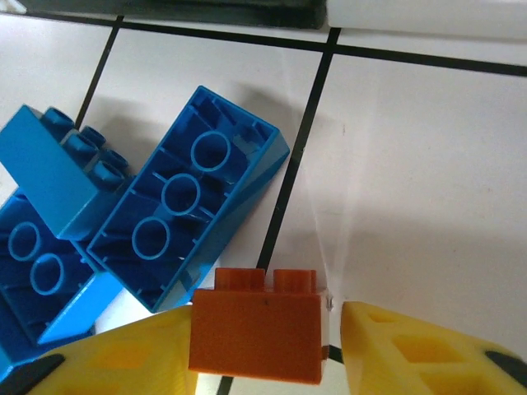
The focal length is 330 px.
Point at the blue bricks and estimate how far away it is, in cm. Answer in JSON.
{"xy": [185, 197], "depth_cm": 10.3}
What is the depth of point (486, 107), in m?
0.101
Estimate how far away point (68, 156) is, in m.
0.100
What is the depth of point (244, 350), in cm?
7.5
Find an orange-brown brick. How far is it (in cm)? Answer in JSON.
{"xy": [255, 336], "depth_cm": 7.5}
